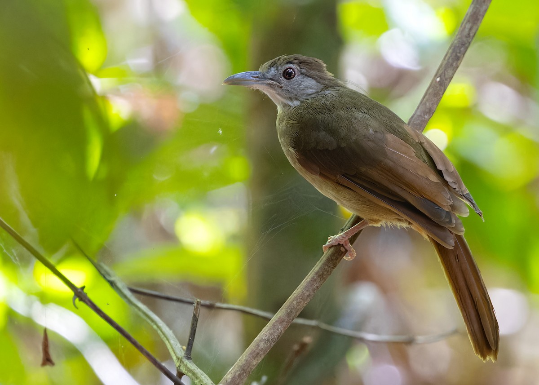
1. Can I get the width of the bird at (375, 175) (cm)? Round it. Leave out the unit.
7
2. How far off is the bird at (375, 175) from whoever took this picture (cm)? Round it. Leave out the unit.
35
3. how long is the thin twig at (301, 322)
(in cm) Round it. Leave out the unit.
17
4. Camera-to-thin twig at (301, 322) range (cm)? Round it. Leave out the unit.
37
5. Kindly provide the distance between the bird at (375, 175) and the thin twig at (301, 322). (in cm) Round it. Leave out the unit.
8
